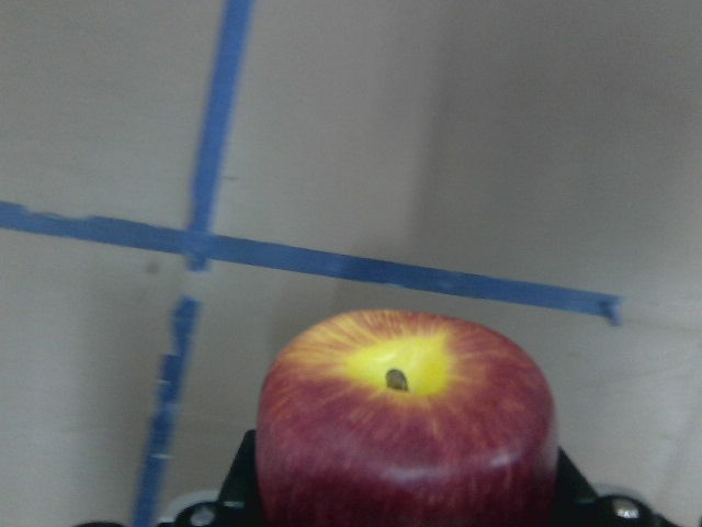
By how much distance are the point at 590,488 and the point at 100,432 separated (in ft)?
0.608

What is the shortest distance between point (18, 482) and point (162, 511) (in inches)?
2.34

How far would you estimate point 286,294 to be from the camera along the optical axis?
0.210 m

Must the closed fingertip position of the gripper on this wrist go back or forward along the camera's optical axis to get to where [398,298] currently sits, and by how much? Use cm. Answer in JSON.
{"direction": "forward", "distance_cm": 5.6}

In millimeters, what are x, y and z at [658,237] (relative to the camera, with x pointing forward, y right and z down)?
(227, 136, -12)

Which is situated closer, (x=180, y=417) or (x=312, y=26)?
(x=312, y=26)

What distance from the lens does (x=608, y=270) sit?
22.7 centimetres

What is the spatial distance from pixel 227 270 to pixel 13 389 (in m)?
0.097

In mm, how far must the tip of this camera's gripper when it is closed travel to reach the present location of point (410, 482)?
54

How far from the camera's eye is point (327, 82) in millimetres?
197

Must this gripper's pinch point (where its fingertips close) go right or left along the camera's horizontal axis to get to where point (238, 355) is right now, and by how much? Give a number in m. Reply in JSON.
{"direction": "left", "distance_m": 0.060}

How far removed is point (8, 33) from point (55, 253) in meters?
0.079

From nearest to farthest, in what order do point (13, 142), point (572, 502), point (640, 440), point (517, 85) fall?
point (572, 502), point (13, 142), point (517, 85), point (640, 440)

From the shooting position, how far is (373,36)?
0.642 feet

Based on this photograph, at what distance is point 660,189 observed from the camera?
0.732 ft

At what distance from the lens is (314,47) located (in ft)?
0.635

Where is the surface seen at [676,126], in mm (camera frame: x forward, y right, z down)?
(219, 139, -60)

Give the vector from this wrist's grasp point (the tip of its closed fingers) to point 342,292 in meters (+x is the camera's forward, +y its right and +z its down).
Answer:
(0.052, -0.017, -0.046)

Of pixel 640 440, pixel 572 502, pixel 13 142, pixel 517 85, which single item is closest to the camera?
pixel 572 502

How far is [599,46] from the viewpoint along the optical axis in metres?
0.208

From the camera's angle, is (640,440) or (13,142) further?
(640,440)

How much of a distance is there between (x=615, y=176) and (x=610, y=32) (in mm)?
59

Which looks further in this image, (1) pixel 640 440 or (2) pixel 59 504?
(1) pixel 640 440

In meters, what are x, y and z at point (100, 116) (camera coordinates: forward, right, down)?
(0.188, -0.094, -0.055)

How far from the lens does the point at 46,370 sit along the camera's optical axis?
202 mm

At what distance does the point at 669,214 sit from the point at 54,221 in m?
0.256

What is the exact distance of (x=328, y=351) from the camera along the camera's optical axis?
141 millimetres
